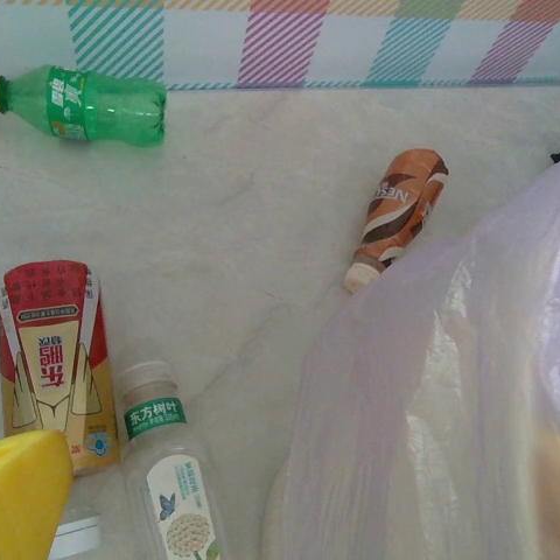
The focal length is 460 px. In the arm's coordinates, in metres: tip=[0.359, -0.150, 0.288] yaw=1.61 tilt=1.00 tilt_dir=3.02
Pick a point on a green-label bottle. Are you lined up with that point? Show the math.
Green-label bottle: at (174, 491)
Going straight down, the gripper lands at: (195, 516)
Offset right in the picture ≈ -0.013 m
Offset up in the picture ≈ 0.014 m
Picture right, in the arm's axes = (cos(yaw), sin(yaw)) = (cos(1.61), sin(1.61)) = (-0.039, 0.999)
Picture up, in the arm's axes = (-sin(yaw), cos(yaw)) = (-0.999, -0.039)
Move = offset right * picture right + offset up * picture up = -0.013 * (-0.039, 0.999) + 0.014 * (-0.999, -0.039) = (-0.013, -0.014) m
New position = tip + move = (0.359, -0.150) + (-0.013, -0.014) = (0.346, -0.164) m
Distance to move = sqrt((-0.013)^2 + (-0.014)^2) = 0.019 m
Lined up (within 0.02 m)? 0.019 < 0.02, so yes
